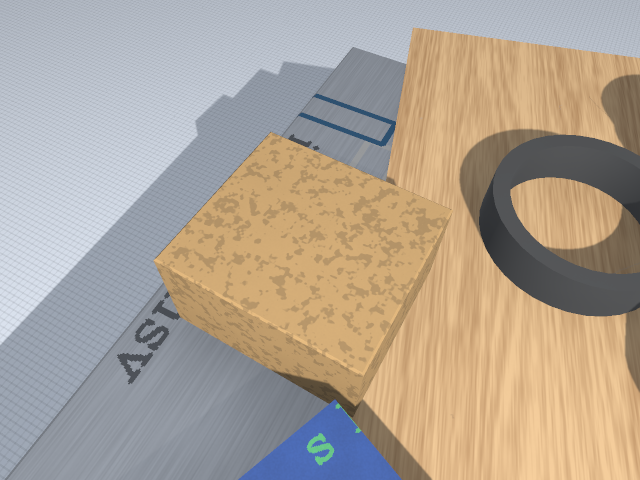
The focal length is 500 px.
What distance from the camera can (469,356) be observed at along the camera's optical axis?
217 millimetres

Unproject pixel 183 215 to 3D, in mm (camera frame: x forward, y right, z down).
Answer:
(1076, -291, -52)

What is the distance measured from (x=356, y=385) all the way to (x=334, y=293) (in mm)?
32

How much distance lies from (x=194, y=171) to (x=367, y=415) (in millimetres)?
1019

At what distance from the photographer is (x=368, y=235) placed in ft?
0.632

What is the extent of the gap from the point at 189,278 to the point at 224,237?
21 mm

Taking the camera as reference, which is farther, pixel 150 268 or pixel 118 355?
pixel 150 268

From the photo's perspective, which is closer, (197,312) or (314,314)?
(314,314)

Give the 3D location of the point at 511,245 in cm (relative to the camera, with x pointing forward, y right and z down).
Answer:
(22.7, 8.6, 0.2)

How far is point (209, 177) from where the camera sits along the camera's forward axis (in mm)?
1138

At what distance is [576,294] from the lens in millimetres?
218

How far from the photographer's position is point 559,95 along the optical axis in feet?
1.039

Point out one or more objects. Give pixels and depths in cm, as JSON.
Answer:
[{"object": "box", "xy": [305, 266], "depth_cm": 18.4}]

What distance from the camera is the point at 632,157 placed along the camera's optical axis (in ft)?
0.832

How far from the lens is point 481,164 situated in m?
0.282

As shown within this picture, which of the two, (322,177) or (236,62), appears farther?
(236,62)

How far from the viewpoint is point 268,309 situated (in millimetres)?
174

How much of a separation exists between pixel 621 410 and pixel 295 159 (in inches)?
6.66
